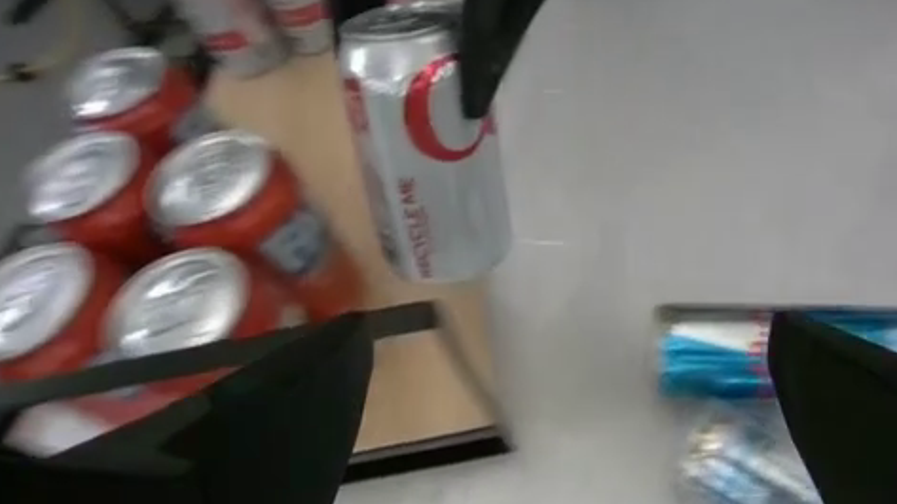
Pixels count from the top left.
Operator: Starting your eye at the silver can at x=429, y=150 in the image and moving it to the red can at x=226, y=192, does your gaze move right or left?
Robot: left
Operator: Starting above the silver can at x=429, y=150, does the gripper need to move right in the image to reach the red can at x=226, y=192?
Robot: no
